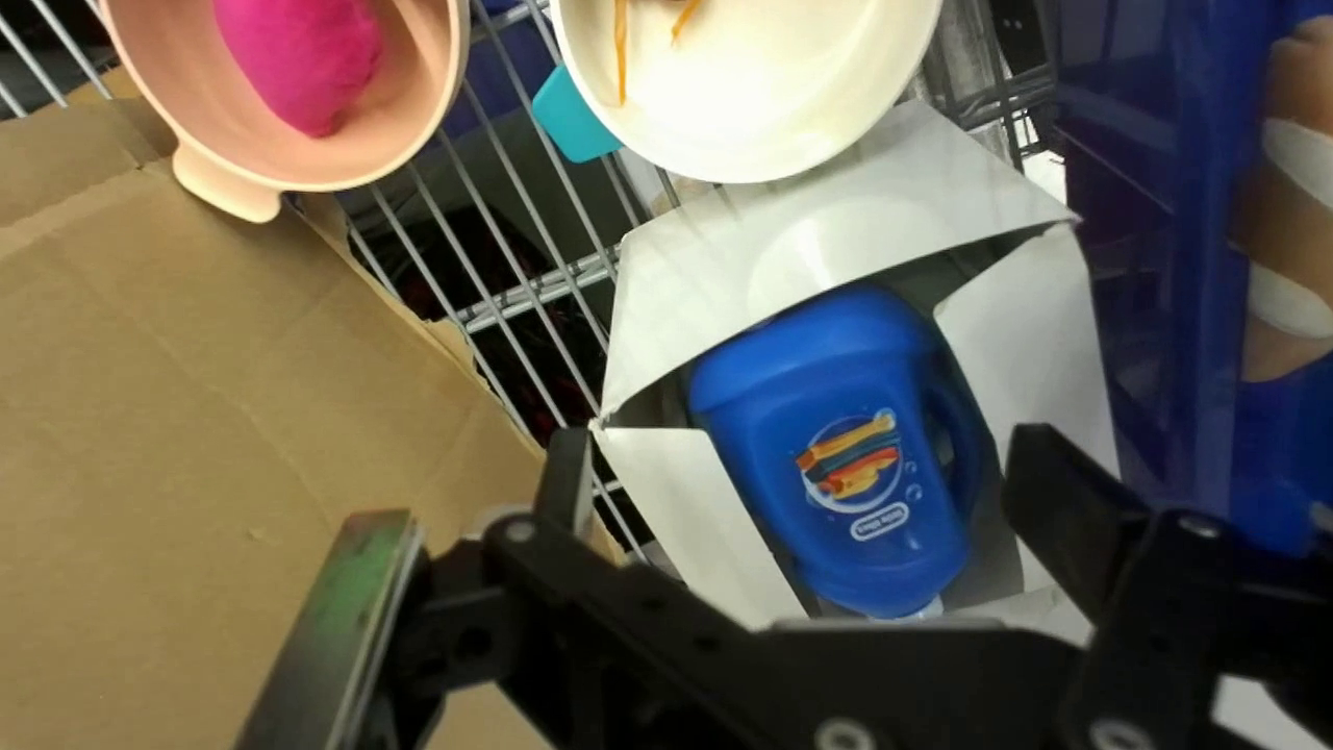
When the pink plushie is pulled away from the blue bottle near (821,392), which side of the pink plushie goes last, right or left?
right

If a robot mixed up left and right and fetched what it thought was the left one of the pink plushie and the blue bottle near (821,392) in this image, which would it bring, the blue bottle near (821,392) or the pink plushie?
the blue bottle

